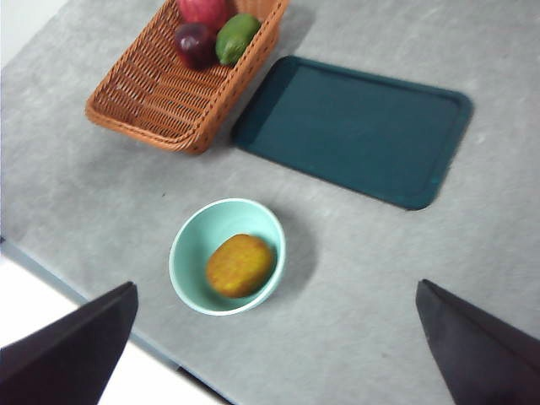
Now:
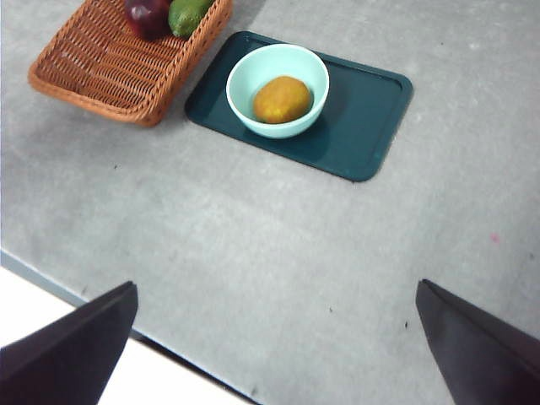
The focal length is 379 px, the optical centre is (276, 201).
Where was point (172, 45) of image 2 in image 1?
[220, 73]
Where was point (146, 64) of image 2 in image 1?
[195, 93]
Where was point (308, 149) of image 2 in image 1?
[357, 174]
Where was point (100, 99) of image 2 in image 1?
[151, 128]
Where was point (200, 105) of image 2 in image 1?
[246, 131]
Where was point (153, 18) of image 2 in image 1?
[200, 48]
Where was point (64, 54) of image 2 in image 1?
[119, 86]
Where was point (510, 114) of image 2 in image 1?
out of view
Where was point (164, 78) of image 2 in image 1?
[210, 106]
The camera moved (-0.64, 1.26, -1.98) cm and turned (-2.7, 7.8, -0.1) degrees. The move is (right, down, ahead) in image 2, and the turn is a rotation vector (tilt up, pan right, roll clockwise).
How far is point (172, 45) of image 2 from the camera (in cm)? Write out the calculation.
Same point in image 1: (220, 73)
Lens distortion: small
Corrected for the turn = (220, 73) rotated by (2.7, -7.8, 0.1) degrees = (165, 48)
Parallax in x = 165 − 172 = -7 px, too small to triangulate
Estimated depth ≈ 54.7 cm
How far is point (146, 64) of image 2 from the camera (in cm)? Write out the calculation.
Same point in image 1: (195, 93)
Lens distortion: small
Corrected for the turn = (195, 93) rotated by (2.7, -7.8, 0.1) degrees = (138, 68)
Parallax in x = 138 − 146 = -8 px, too small to triangulate
Estimated depth ≈ 54.0 cm
